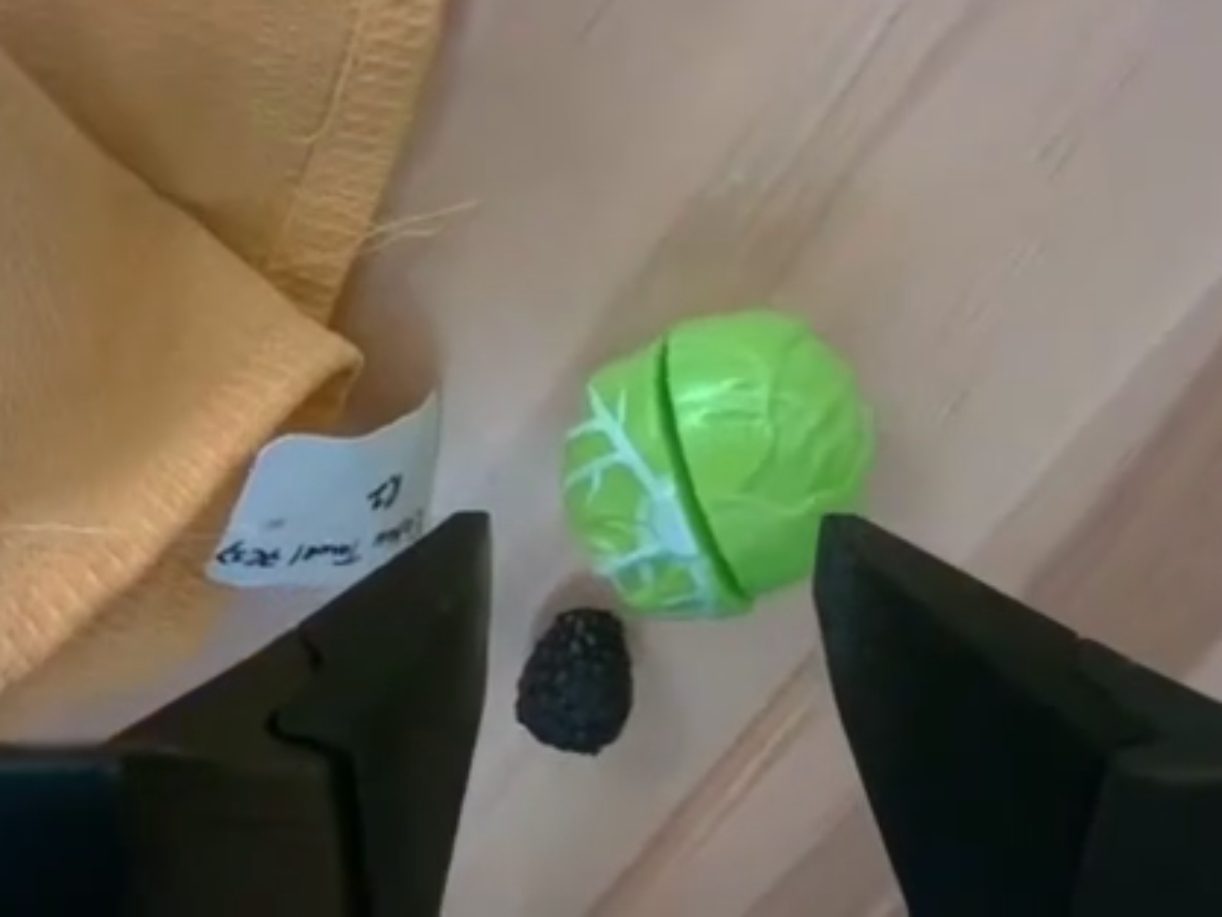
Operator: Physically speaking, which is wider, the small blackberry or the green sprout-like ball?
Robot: The green sprout-like ball
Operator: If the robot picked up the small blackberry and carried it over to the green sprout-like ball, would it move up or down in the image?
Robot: Up
